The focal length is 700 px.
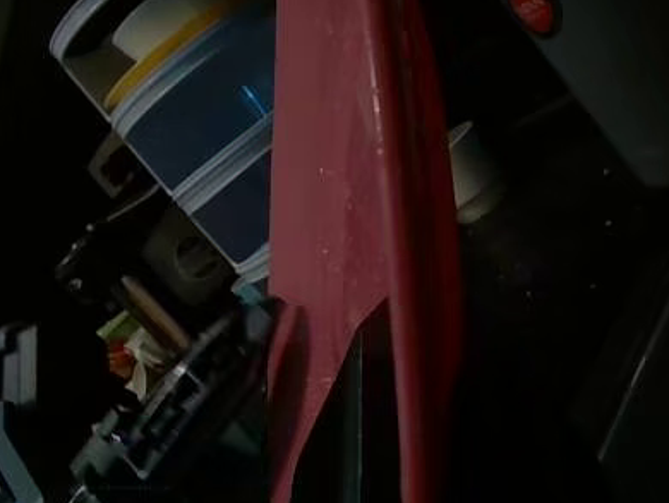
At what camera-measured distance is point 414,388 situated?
0.223ft

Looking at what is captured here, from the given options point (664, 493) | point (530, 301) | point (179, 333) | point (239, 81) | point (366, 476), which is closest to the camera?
point (366, 476)

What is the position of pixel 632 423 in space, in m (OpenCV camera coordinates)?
(0.160, 0.092, 0.373)

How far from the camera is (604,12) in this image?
403 mm

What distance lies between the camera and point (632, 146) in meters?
0.461

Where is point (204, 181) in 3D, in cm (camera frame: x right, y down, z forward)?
(-12.7, -7.1, 68.9)

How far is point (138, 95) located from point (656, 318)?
49.5 cm

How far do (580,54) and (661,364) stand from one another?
0.642 ft

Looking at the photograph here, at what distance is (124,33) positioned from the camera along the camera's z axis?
66.7 cm

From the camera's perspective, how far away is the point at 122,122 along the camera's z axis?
2.265ft

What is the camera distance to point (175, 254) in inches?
36.23

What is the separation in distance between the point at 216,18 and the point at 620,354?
0.466 metres

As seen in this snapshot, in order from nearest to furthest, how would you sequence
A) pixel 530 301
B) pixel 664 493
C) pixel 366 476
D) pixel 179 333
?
pixel 366 476 → pixel 664 493 → pixel 530 301 → pixel 179 333

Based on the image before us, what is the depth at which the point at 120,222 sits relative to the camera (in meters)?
0.908

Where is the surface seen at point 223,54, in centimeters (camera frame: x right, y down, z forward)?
(-10.3, -18.6, 64.9)

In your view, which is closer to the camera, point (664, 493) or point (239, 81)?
point (664, 493)

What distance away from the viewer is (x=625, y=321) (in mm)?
405

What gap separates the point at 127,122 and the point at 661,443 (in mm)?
542

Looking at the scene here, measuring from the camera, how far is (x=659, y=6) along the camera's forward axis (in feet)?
1.299

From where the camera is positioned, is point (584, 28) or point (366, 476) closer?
point (366, 476)

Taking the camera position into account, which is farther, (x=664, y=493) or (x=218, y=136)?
(x=218, y=136)

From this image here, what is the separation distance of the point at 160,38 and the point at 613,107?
419mm

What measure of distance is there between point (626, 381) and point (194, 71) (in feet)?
1.509
